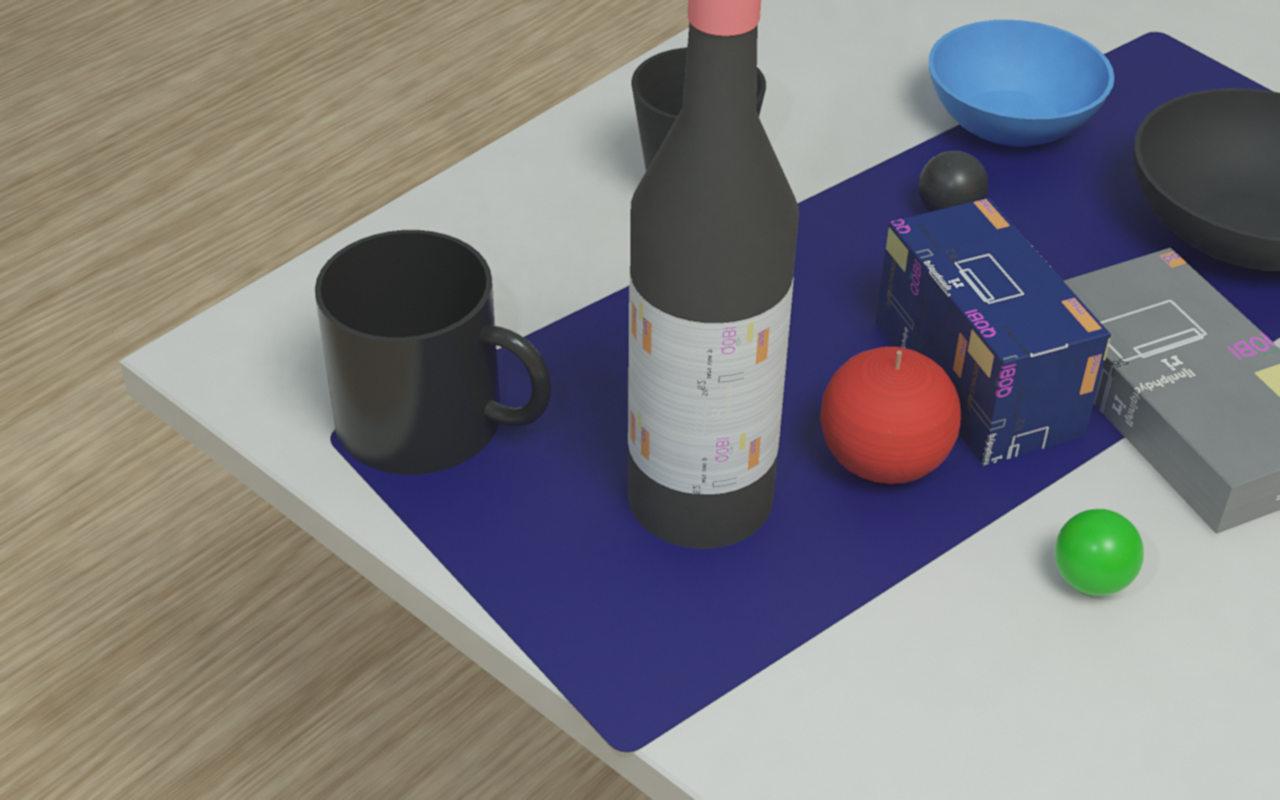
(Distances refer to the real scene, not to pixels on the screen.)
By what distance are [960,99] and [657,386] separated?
395 mm

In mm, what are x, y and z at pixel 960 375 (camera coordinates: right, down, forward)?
(170, -13, 928)

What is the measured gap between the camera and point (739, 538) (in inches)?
34.95

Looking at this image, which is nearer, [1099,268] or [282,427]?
[282,427]

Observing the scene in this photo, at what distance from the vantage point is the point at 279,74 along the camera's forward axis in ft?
8.200

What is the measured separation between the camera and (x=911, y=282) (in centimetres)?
95.6

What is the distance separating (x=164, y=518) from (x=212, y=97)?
812 mm

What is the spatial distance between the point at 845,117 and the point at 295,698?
0.850m

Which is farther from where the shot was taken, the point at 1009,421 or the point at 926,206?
the point at 926,206

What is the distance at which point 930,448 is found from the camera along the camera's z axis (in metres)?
0.883

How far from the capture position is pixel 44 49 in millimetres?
2542

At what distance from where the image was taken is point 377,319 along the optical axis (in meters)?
0.954

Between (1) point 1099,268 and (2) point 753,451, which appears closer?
(2) point 753,451

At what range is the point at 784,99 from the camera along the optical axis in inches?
46.76

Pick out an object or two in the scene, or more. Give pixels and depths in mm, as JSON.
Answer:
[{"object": "box", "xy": [1189, 385], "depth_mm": 927}, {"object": "ball", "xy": [952, 181], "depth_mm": 1058}]

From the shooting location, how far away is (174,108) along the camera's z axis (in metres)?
2.434

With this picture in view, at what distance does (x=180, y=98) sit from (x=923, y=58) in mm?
1498

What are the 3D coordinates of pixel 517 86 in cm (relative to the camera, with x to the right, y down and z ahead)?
(-17.4, -44.5, 248.3)
